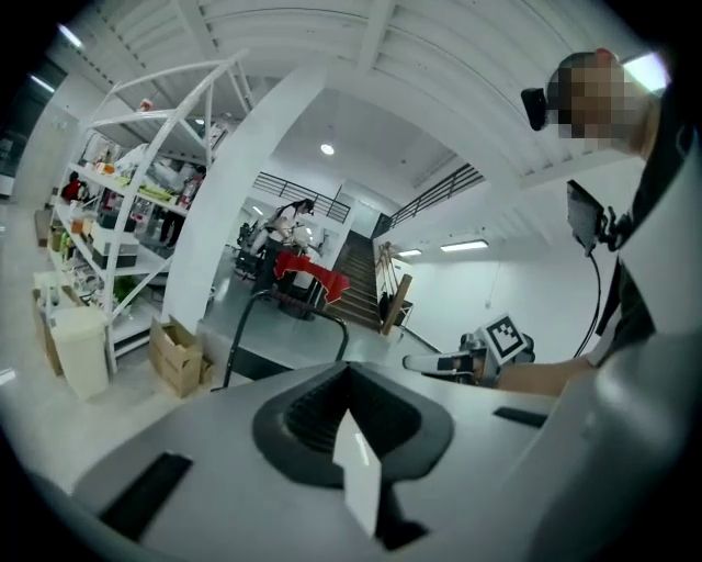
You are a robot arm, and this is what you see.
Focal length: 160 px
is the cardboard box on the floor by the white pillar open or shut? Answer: It's open, with its top flaps up.
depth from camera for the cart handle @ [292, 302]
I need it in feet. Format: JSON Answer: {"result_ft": 2.5}
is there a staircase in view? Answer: Yes, there's a staircase going up in the background.
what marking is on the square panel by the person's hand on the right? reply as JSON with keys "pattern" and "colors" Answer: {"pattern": "blocky fiducial-style marker", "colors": ["black", "white"]}
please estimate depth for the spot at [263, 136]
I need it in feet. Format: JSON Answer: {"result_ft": 2.9}
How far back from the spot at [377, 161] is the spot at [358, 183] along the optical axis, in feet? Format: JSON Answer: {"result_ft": 5.6}
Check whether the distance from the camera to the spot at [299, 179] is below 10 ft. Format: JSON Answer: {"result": false}
